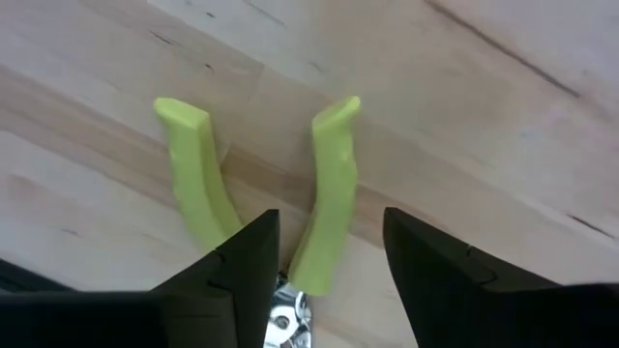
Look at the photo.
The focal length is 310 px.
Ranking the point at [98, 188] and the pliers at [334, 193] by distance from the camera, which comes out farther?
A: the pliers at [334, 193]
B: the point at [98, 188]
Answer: B
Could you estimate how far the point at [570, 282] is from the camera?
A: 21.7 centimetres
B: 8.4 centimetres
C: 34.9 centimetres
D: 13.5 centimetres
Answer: D
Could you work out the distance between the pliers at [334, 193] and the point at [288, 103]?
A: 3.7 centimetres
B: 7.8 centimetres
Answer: A
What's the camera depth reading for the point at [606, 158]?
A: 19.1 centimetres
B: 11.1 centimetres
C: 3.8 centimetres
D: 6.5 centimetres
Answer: B
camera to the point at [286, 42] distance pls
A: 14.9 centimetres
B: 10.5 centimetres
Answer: B
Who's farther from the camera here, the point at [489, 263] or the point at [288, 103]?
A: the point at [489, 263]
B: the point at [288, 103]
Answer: B
